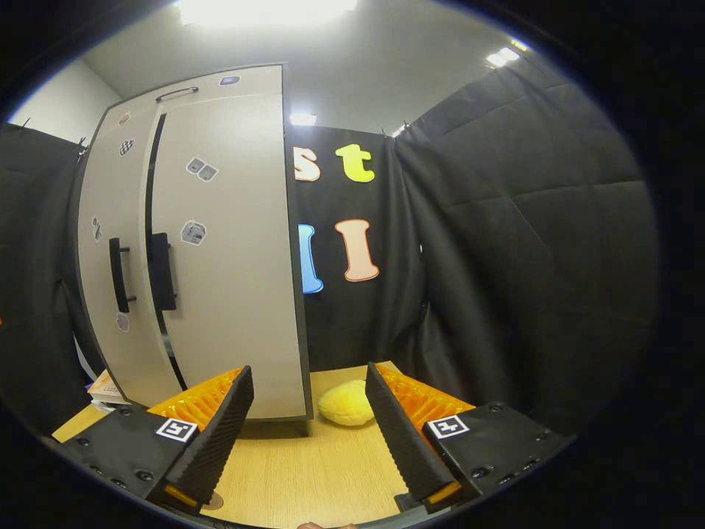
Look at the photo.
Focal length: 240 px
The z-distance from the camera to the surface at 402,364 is 101.7 cm.
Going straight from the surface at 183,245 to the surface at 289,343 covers 25.9 cm.
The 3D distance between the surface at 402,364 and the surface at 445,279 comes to 49.9 cm.
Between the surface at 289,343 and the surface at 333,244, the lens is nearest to the surface at 289,343.
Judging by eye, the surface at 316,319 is 90.1 cm from the camera.
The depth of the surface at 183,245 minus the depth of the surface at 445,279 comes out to -62.1 cm.
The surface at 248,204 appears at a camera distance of 32.4 cm.
